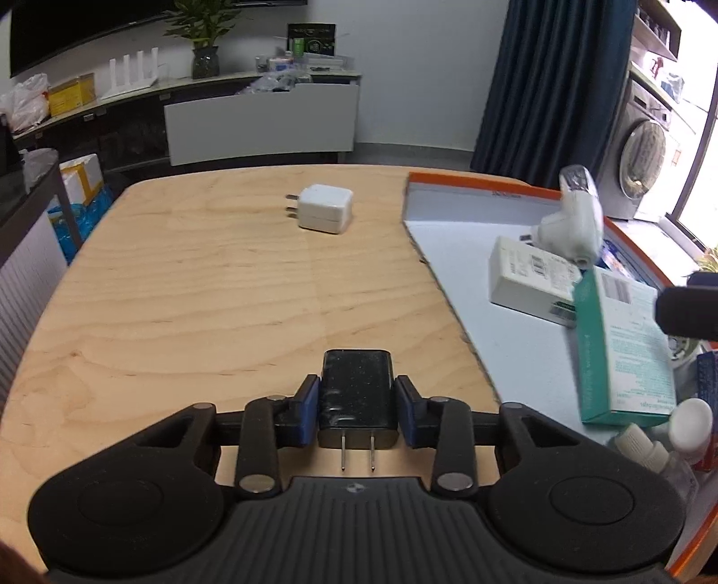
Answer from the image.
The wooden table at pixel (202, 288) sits twenty-two centimetres from the camera.
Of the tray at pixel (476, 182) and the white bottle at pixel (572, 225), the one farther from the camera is the tray.
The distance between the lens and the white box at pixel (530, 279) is twenty-two centimetres.
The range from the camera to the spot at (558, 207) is thirty-three centimetres.
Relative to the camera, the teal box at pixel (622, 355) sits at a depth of fifteen centimetres.
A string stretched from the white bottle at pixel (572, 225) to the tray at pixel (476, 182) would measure ten centimetres.
